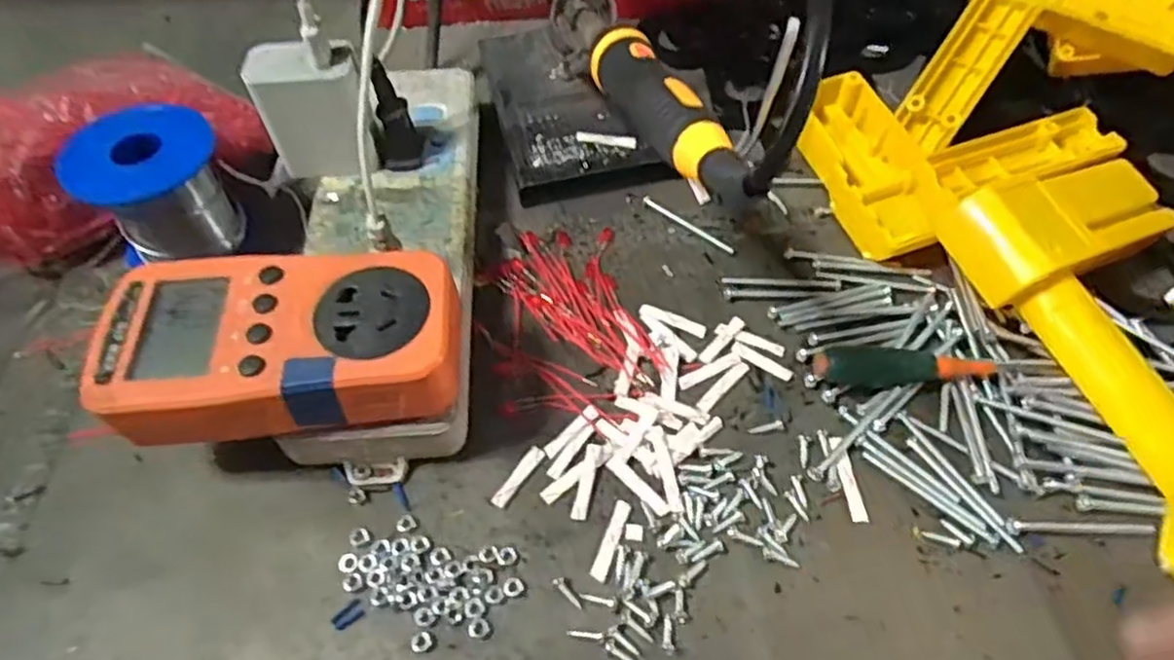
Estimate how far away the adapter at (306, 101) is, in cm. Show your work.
Endpoints: (299, 41), (299, 179)
Physical size ~ 6.5 cm
Size in pixels = 179 - 41 = 138 px
Focal length ~ 710 px
Distance = focal length * physical size / size in pixels = 710 * 6.5 / 138 = 33.4 cm
